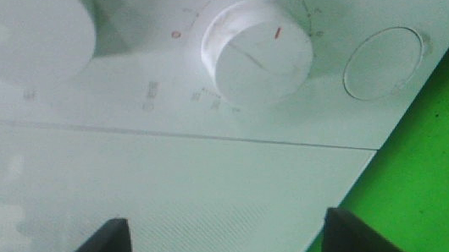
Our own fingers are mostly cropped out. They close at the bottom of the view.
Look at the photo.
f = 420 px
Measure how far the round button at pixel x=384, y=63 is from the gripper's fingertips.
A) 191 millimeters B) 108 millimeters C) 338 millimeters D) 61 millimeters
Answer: B
